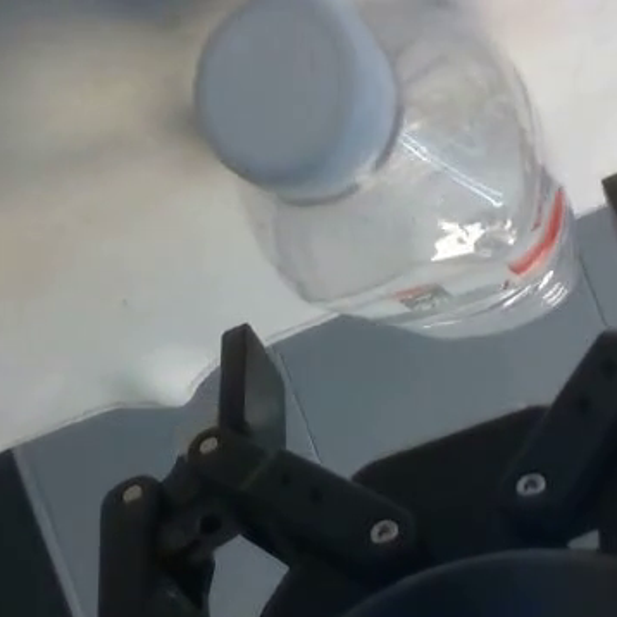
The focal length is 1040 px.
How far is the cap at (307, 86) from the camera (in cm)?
17.1
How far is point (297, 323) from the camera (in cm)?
67.8
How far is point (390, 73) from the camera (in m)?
0.179
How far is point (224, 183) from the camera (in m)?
0.300
